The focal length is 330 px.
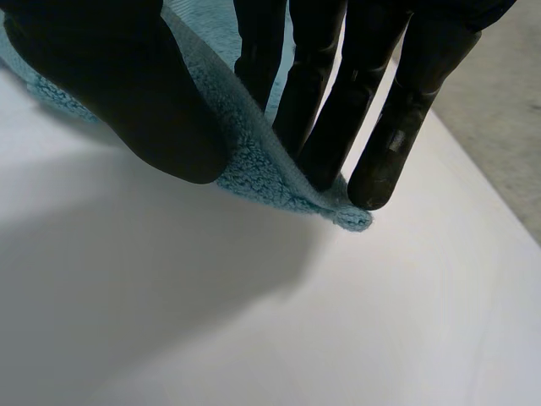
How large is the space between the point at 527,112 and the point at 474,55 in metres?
0.115

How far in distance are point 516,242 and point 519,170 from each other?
0.120 m

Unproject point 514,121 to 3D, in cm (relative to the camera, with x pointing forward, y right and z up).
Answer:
(49.5, 37.1, 11.9)

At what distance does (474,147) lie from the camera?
536mm

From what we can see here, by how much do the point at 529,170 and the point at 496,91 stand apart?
12.9 centimetres

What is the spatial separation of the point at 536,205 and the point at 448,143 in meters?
0.162

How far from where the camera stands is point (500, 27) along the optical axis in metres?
0.479

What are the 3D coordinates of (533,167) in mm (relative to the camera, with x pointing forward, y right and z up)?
(495, 400, 49)

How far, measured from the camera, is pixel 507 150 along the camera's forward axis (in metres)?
0.509

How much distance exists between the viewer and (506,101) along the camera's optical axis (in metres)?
0.495

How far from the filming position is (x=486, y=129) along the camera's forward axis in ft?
1.704

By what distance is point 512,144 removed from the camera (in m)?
0.504

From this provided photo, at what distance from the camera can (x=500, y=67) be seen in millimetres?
489

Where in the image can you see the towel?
(254, 160)

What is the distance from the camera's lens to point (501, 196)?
0.529m
